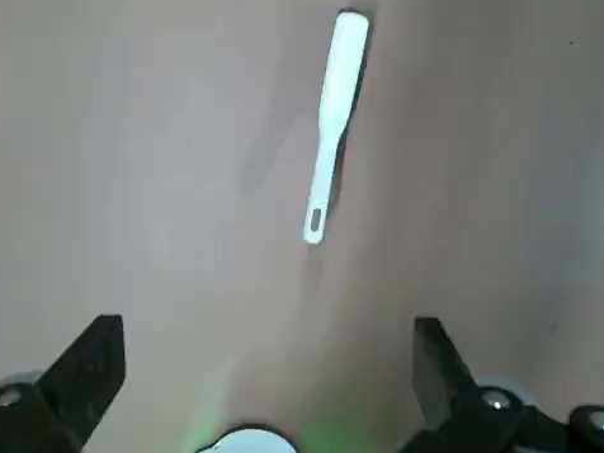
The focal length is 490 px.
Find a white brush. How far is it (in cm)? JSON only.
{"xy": [348, 45], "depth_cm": 57.9}
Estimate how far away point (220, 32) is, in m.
0.625
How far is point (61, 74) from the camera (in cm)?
63.8
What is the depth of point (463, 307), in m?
0.694
